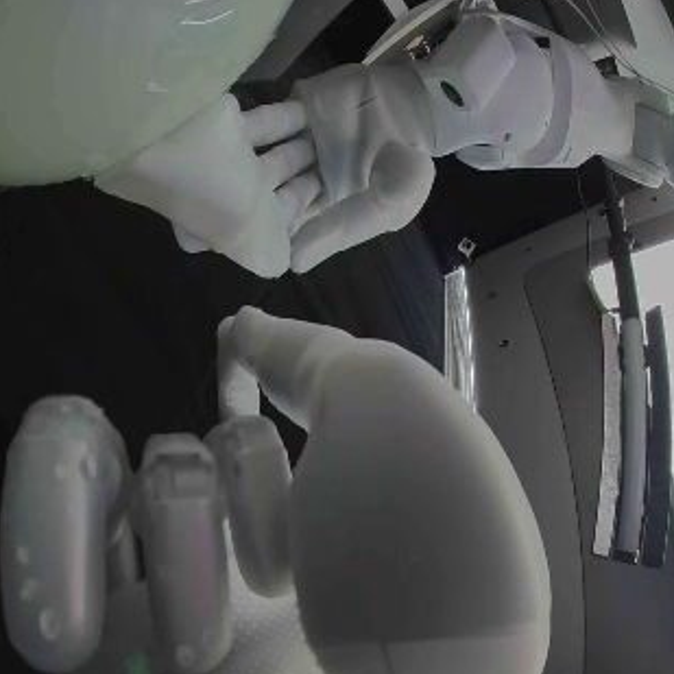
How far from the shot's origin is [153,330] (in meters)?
0.522

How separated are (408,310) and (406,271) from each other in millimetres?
285

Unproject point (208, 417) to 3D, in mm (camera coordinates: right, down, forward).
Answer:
(-278, 135, 581)

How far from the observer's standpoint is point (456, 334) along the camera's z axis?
2508 millimetres

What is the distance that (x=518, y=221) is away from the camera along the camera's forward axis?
2657mm

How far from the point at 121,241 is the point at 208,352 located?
0.277 meters

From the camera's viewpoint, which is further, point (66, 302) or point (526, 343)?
point (526, 343)

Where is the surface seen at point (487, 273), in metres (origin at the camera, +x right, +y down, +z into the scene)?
(1.498, -0.545, 2.763)

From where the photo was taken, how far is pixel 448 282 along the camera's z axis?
10.110ft

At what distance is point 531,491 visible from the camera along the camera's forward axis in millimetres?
1329

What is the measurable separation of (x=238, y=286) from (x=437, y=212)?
2.641 meters

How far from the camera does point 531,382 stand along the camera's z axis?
1.751 metres

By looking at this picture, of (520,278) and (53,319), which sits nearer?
(53,319)

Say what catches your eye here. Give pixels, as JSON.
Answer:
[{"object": "pale balloon", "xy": [68, 5]}]

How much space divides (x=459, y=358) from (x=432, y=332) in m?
0.299

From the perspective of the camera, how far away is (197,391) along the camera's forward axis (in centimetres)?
57.6

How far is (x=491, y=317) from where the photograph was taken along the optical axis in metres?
2.371

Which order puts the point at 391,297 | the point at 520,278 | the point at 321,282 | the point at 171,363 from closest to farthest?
1. the point at 171,363
2. the point at 321,282
3. the point at 391,297
4. the point at 520,278
